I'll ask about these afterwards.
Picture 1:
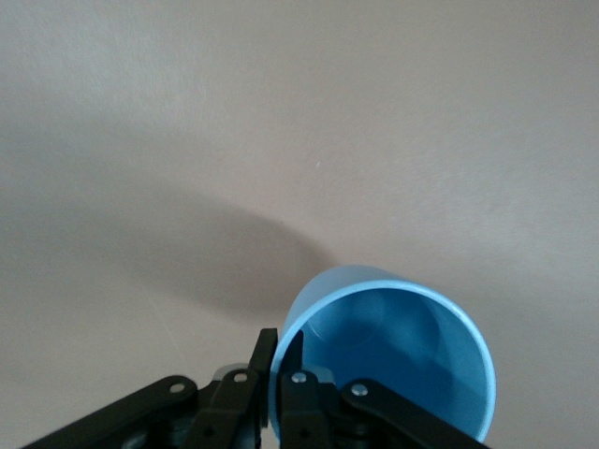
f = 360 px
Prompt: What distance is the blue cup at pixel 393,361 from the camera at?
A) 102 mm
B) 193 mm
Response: B)

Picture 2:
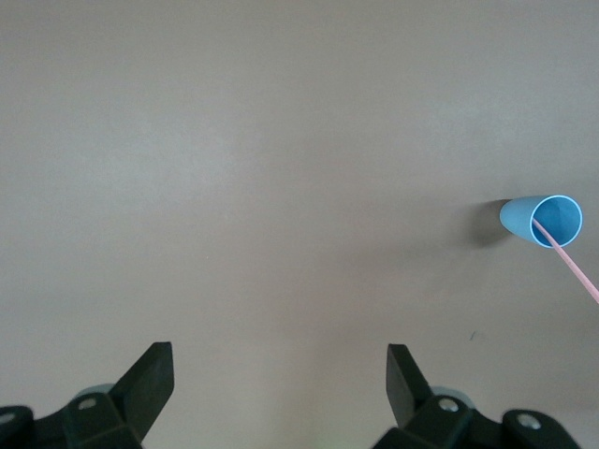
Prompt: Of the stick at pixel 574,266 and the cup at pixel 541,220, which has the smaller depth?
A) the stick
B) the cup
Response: A)

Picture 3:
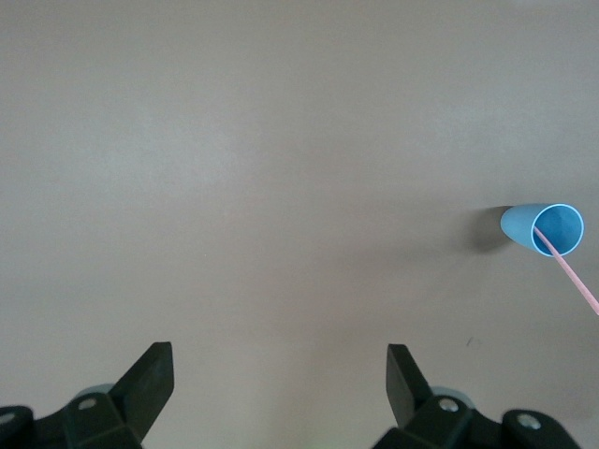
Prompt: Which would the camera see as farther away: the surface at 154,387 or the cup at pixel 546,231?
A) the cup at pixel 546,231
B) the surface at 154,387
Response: A)

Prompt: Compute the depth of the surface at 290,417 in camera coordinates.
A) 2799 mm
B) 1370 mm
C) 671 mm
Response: C)

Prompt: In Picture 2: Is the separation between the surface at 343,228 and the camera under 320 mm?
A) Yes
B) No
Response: B)

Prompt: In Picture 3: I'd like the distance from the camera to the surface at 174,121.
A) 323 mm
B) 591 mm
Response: B)

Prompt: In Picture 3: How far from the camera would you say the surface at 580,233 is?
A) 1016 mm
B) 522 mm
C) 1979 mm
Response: B)

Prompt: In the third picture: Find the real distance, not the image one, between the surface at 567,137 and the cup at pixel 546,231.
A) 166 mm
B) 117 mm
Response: A)

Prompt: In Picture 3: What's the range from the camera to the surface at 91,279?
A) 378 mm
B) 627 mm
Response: B)

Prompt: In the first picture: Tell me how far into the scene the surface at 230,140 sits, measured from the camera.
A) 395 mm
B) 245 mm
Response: B)

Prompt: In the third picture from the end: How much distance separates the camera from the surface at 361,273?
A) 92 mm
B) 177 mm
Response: B)

